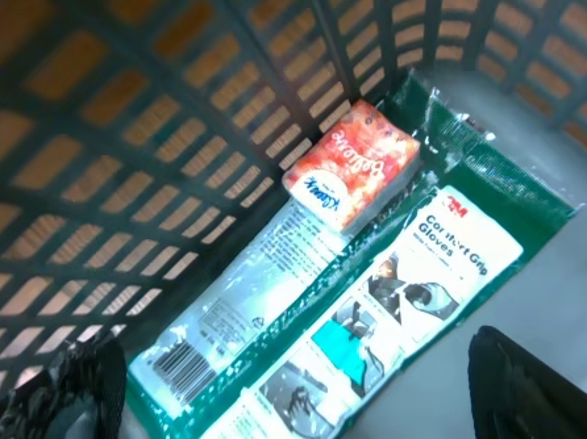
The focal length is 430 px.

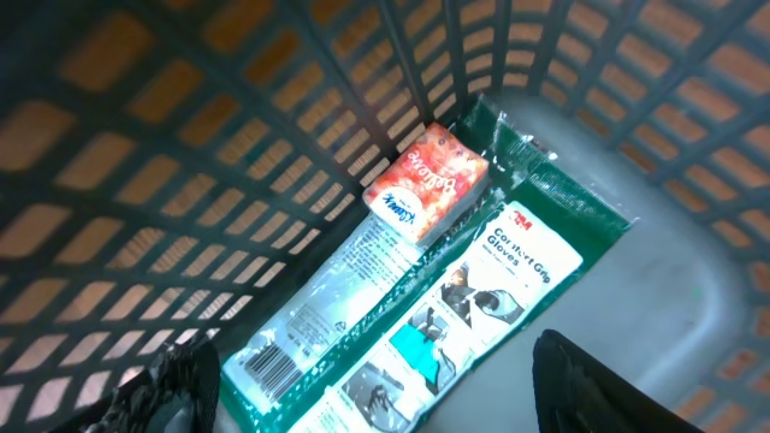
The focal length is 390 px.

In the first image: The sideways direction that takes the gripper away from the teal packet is left.
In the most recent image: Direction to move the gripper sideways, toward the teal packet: right.
